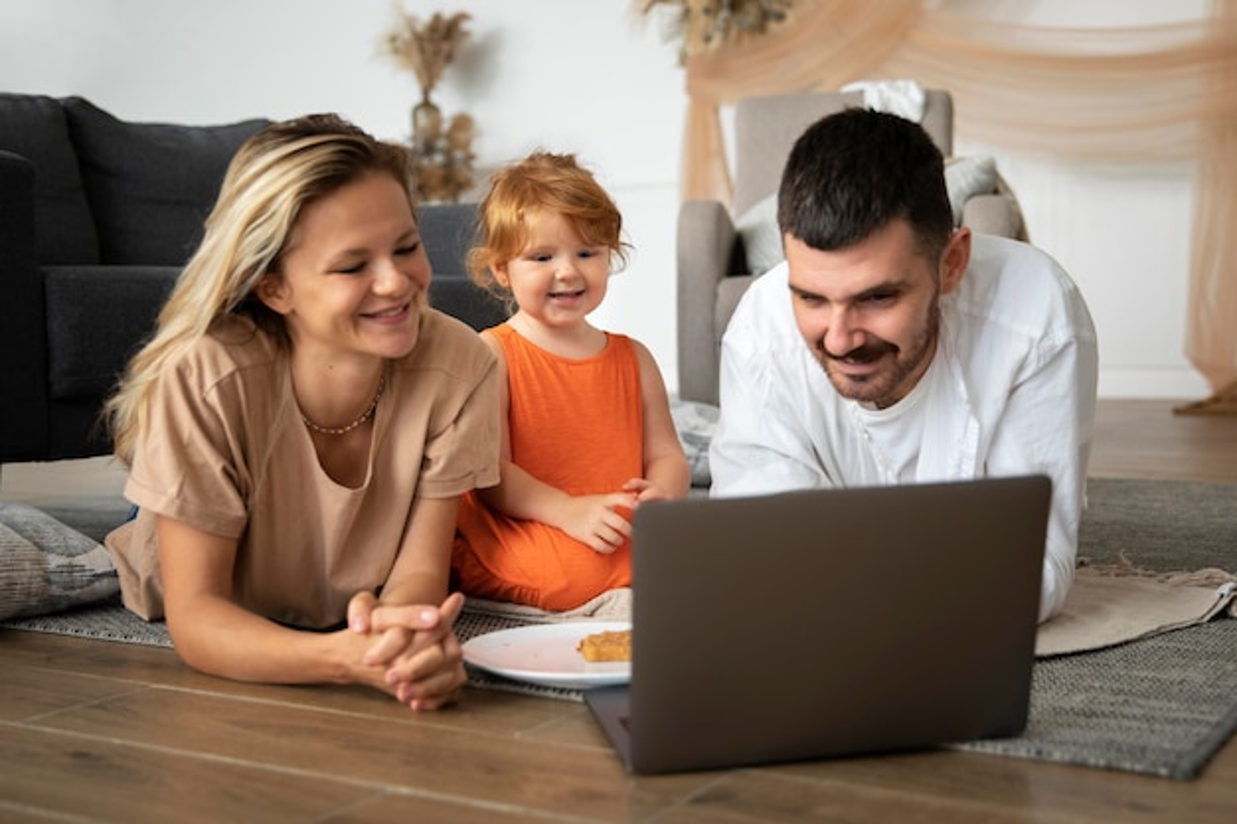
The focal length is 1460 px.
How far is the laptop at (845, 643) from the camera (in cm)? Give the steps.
Opposite edges: (584, 695), (1033, 660)
Physical span ≈ 37.9 cm
Span in the image = √((1033 − 584)² + (695 − 660)²) = 450 px
Depth = focal length × physical span ÷ span in the image = 1460 × 37.9 ÷ 450 = 123.0 cm
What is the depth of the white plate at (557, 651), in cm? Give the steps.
Opposite edges: (466, 662), (631, 662)
Physical span ≈ 18.1 cm
Span in the image = 631 − 466 = 165 px
Depth = focal length × physical span ÷ span in the image = 1460 × 18.1 ÷ 165 = 160.2 cm
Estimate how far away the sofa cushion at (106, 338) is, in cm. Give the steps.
Opposite edges: (43, 273), (178, 273)
Physical span ≈ 25.2 cm
Span in the image = 178 − 43 = 135 px
Depth = focal length × physical span ÷ span in the image = 1460 × 25.2 ÷ 135 = 272.5 cm
